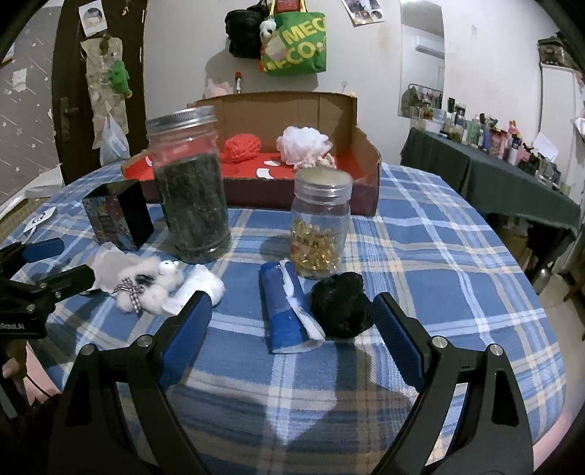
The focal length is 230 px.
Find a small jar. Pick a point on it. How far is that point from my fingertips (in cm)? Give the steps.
Where the fingertips would meet: at (292, 295), depth ≈ 12.9 cm
Small jar: at (320, 210), depth ≈ 14.6 cm
Forward = object depth - fingertip depth = 14.6 - 12.9 = 1.7 cm
Right of the fingertips ≈ 1.8 cm
Down from the fingertips ≈ -5.1 cm
Distance = sqrt(forward^2 + right^2 + down^2) = sqrt(1.7^2 + 1.8^2 + (-5.1)^2) = 5.7 cm
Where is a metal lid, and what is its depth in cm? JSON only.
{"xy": [197, 116], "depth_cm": 12.9}
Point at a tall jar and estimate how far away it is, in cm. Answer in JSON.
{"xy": [183, 137], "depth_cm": 13.1}
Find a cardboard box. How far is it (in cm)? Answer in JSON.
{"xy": [263, 114], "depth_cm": 43.3}
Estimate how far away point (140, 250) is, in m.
0.199
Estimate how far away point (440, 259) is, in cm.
18.5
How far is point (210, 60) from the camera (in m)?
1.050
